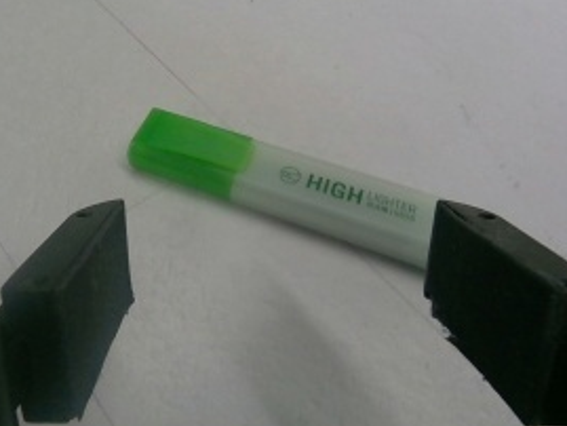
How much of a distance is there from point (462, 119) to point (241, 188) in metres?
0.109

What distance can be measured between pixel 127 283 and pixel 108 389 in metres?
0.055

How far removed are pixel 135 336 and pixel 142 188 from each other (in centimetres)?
5.4

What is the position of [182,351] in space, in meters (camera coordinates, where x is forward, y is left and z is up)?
(0.140, 0.031, -0.043)

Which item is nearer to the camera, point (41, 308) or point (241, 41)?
point (41, 308)

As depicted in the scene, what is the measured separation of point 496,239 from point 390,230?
73 millimetres

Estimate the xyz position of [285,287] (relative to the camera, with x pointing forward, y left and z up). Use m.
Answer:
(0.156, 0.000, -0.025)

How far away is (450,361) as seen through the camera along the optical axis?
0.153 meters

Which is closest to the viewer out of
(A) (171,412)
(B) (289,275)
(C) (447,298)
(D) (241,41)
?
(C) (447,298)

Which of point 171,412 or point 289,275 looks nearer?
point 171,412

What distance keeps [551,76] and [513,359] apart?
0.196m

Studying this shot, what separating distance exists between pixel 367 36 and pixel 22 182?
0.554 feet

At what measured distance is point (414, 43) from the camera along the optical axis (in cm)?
22.8

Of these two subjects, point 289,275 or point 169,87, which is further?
point 169,87

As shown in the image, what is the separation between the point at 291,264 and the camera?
0.525 ft

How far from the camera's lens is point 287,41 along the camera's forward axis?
0.216 meters

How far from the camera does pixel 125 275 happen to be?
0.094 metres

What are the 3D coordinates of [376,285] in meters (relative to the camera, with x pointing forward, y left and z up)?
(0.161, -0.031, -0.025)

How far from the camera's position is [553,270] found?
75mm

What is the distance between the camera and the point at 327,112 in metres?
0.197

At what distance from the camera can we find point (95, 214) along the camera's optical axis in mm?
88

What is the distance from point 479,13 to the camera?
247mm

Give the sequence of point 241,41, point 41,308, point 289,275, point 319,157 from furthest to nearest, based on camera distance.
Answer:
point 241,41 → point 319,157 → point 289,275 → point 41,308
